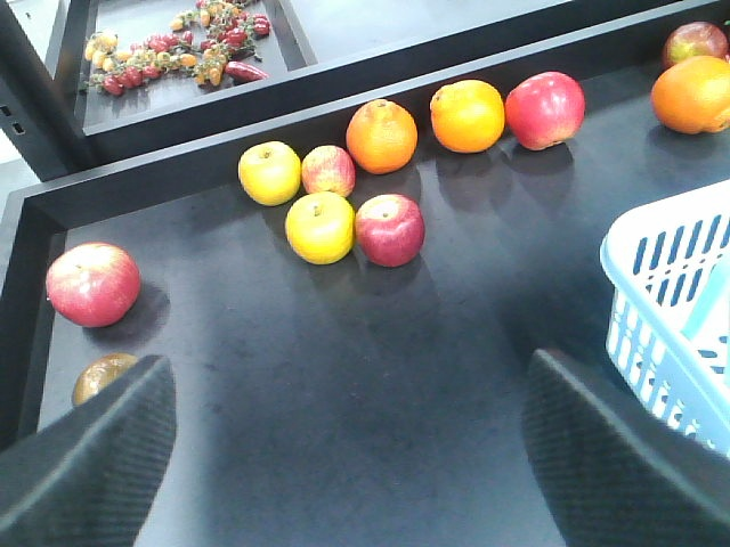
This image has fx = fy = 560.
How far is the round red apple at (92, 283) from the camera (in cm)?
57.9
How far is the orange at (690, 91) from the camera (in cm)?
66.5
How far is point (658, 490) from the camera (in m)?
0.074
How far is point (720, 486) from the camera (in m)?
0.072
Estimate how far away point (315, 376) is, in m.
0.564
